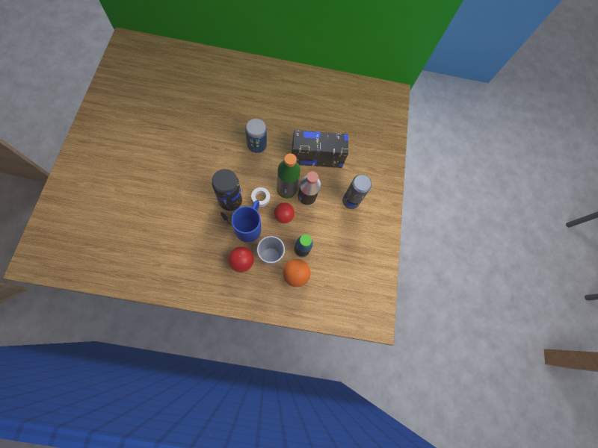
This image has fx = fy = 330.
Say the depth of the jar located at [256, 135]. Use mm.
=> About 935 millimeters.
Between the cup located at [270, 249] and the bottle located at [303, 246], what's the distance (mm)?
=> About 127 millimeters.
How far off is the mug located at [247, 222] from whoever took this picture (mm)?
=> About 951 millimeters.
